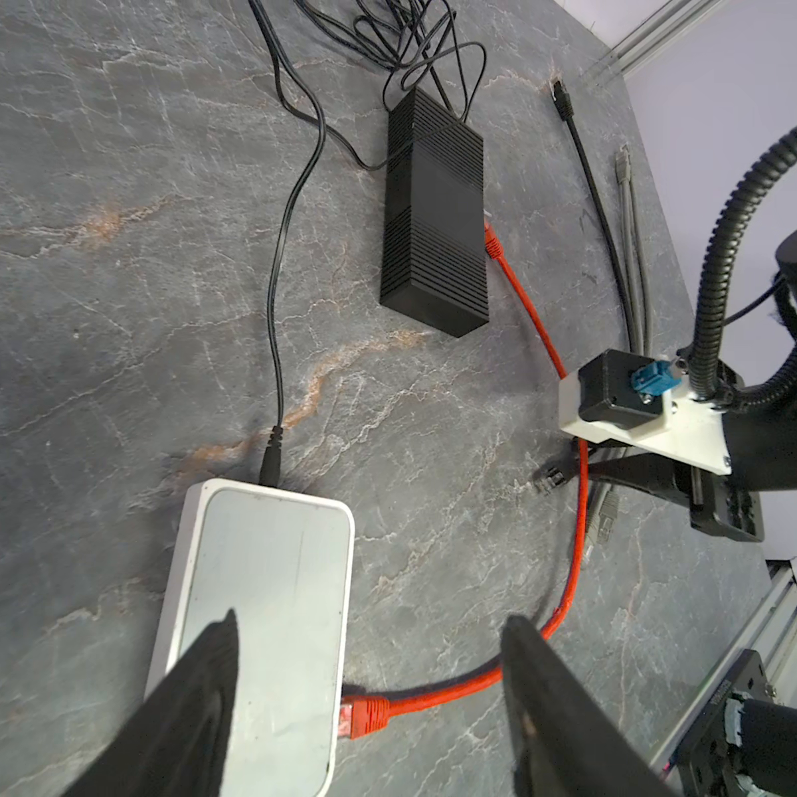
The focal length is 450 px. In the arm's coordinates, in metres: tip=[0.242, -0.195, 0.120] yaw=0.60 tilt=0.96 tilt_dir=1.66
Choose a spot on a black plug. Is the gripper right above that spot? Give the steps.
Black plug: at (269, 474)
Going straight down, the gripper lands at: (215, 613)
Gap right in the image: about 0.020 m
Gap up in the image: about 0.049 m
Image right, in the arm's axes = (cos(yaw), sin(yaw)) = (cos(0.60), sin(0.60)) = (0.825, 0.565)
Image up, in the arm's axes = (-sin(yaw), cos(yaw)) = (-0.565, 0.825)
Move = gap right * image right + gap up * image up = 0.020 * (0.825, 0.565) + 0.049 * (-0.565, 0.825) = (-0.011, 0.052) m
Target = tip + move = (0.242, -0.195) + (-0.011, 0.052) = (0.231, -0.143) m
Length of the move = sqrt((-0.011)^2 + 0.052^2) = 0.053 m
Lined up (within 0.02 m)? 0.053 >= 0.02, so no
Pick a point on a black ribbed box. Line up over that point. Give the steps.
Black ribbed box: at (433, 234)
Going straight down, the gripper lands at: (215, 613)
Gap right in the image: about 0.108 m
Gap up in the image: about 0.189 m
Image right, in the arm's axes = (cos(yaw), sin(yaw)) = (cos(0.60), sin(0.60)) = (0.825, 0.565)
Image up, in the arm's axes = (-sin(yaw), cos(yaw)) = (-0.565, 0.825)
Move = gap right * image right + gap up * image up = 0.108 * (0.825, 0.565) + 0.189 * (-0.565, 0.825) = (-0.018, 0.217) m
Target = tip + move = (0.242, -0.195) + (-0.018, 0.217) = (0.224, 0.022) m
Length of the move = sqrt((-0.018)^2 + 0.217^2) = 0.218 m
Lined up already (within 0.02 m)? 0.218 >= 0.02, so no
